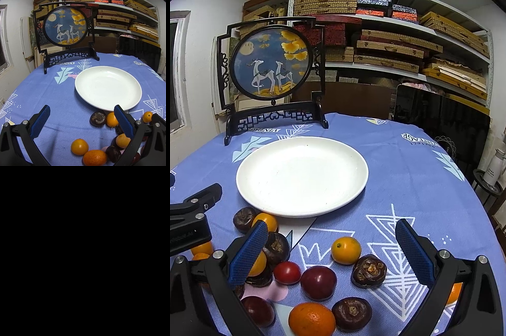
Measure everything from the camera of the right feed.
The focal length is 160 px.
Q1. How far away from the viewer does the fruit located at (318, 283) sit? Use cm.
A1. 12.4

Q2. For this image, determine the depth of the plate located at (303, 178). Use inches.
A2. 12.0

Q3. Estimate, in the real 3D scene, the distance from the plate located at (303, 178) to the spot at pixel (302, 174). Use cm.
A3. 1.4

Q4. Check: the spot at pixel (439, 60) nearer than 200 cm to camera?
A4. Yes

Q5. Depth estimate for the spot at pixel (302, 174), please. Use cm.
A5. 31.7

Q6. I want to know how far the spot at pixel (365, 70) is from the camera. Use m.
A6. 1.132

